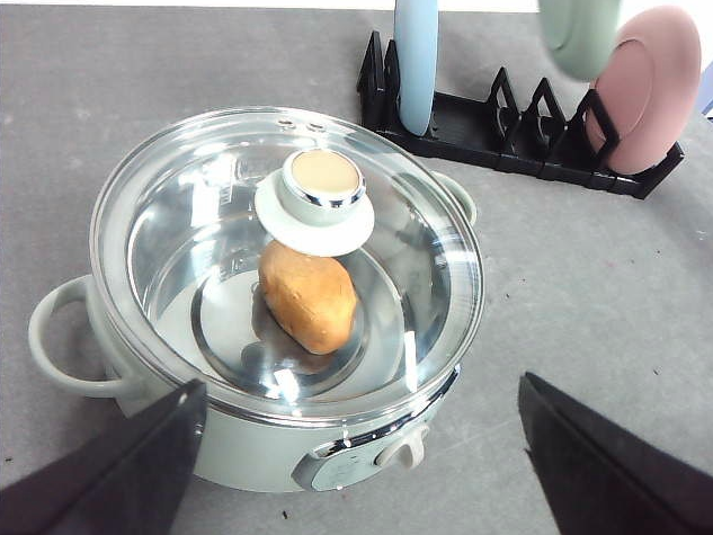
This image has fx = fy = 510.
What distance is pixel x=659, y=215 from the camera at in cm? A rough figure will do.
Roughly 69 cm from the viewpoint.
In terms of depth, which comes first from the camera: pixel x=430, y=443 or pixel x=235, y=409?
Pixel x=235, y=409 is nearer.
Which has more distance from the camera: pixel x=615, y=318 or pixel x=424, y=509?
Pixel x=615, y=318 is the farther one.
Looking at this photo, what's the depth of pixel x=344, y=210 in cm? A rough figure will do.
It's roughly 28 cm from the lens.
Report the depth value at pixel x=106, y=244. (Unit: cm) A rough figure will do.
Roughly 29 cm.
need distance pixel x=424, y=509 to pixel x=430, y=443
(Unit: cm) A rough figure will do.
Straight line: 5 cm.
